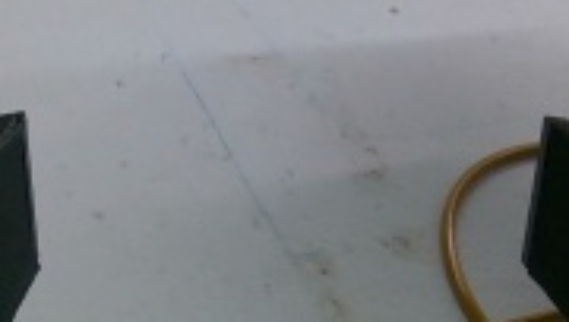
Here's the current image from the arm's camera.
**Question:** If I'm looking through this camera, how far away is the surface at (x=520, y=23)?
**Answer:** 42.8 cm

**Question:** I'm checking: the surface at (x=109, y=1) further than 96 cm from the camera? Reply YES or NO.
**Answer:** NO

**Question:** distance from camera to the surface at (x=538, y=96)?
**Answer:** 36.5 cm

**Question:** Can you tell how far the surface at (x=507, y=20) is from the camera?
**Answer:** 42.9 cm

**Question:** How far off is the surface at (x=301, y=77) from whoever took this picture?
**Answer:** 35.4 cm

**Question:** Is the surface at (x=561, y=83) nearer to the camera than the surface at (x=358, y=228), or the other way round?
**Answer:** The surface at (x=358, y=228)

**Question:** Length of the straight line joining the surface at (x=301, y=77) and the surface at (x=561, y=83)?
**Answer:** 13.9 cm

